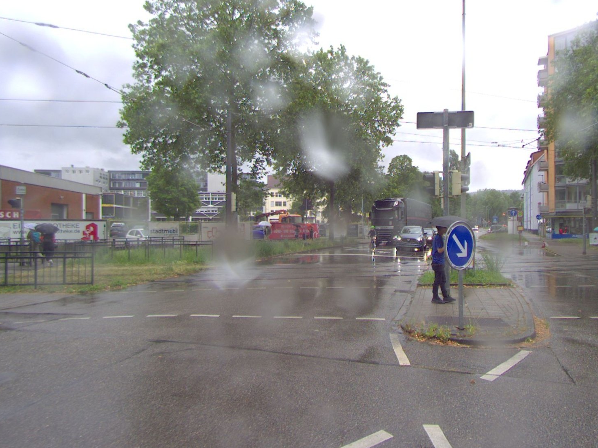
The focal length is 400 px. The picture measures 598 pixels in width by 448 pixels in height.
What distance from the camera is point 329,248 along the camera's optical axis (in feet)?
111

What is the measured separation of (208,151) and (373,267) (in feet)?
78.2

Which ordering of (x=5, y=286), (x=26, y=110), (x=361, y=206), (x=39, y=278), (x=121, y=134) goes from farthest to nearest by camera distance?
(x=361, y=206) → (x=121, y=134) → (x=26, y=110) → (x=39, y=278) → (x=5, y=286)

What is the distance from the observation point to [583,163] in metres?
33.5

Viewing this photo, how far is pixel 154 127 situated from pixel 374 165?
58.3 feet

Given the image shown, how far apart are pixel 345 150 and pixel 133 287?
68.4ft

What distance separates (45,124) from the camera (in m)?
18.1

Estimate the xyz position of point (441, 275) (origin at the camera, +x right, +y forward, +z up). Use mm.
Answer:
(2039, 5661, -702)

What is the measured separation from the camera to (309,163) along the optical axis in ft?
113

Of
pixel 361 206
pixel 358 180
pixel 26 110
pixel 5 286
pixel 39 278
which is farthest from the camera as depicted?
pixel 361 206

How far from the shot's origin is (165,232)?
93.7 ft

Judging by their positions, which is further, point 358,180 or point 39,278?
point 358,180

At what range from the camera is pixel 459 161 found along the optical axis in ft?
37.7

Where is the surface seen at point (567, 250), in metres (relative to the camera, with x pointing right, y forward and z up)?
(16.81, 24.36, -1.62)

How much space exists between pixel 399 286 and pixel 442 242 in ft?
2.86

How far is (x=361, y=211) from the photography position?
5005cm

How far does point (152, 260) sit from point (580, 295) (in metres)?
24.6

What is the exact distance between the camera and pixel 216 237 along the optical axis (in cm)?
3194

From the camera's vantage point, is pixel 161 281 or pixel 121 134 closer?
pixel 161 281

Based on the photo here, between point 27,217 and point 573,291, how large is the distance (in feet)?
105

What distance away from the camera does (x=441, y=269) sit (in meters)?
5.68

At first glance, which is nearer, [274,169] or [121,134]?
[121,134]

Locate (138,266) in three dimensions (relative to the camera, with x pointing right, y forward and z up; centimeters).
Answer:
(-572, 1470, -145)
